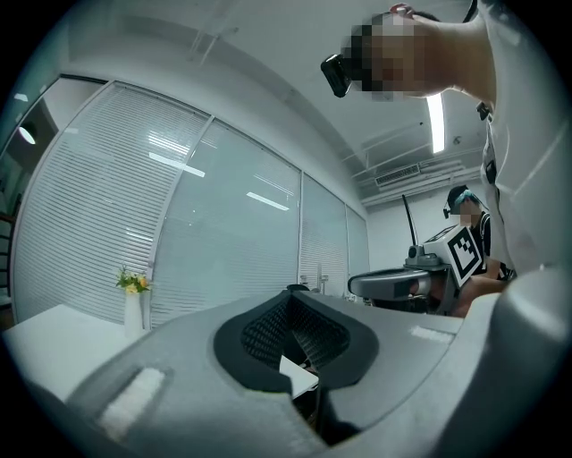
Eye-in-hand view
Question: Which is the more faraway one, the spot at pixel (233,161) or the spot at pixel (292,255)?
Answer: The spot at pixel (292,255).

Question: What depth does the camera see the spot at pixel (298,168) at?
Answer: 1.56 meters.

Question: Give me the range from the camera to the spot at pixel (373,182).
Answer: 2.86 meters.

